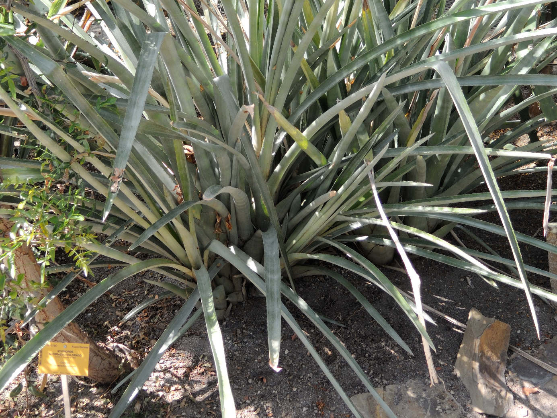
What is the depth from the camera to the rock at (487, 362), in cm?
219.1
